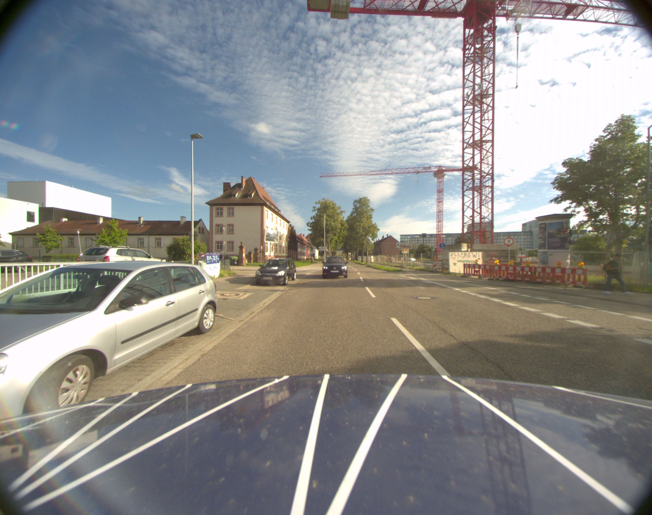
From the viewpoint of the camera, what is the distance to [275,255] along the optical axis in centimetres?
5231

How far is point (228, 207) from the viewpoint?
1753 inches

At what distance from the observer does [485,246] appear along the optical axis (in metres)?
20.9

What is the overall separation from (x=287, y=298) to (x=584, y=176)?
17.9m

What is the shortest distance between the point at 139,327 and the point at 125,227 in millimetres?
59426

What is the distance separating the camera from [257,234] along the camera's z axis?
4424 centimetres

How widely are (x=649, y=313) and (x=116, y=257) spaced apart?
21.0 metres

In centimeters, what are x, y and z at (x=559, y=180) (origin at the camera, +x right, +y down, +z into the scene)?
(1547, -528, 1524)

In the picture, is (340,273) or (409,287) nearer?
(409,287)

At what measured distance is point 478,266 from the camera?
55.4 feet

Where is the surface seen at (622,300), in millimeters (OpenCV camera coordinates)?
(11037, 1512, 8549)

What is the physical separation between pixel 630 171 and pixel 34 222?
9633 cm

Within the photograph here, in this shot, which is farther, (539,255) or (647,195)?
(539,255)

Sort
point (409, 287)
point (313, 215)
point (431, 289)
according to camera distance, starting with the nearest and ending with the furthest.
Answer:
point (431, 289), point (409, 287), point (313, 215)

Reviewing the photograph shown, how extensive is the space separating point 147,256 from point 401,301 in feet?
49.8

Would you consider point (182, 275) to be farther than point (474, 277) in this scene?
No

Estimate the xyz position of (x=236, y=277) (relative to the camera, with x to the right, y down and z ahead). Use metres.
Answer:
(-6.35, 1.26, 16.09)

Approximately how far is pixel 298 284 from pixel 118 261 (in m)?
9.61

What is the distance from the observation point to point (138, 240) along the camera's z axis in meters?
45.4

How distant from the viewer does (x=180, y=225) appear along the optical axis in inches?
1850

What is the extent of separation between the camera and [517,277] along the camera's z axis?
1462cm

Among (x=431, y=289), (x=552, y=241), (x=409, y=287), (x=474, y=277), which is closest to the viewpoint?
(x=431, y=289)

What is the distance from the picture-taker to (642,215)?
41.9 feet
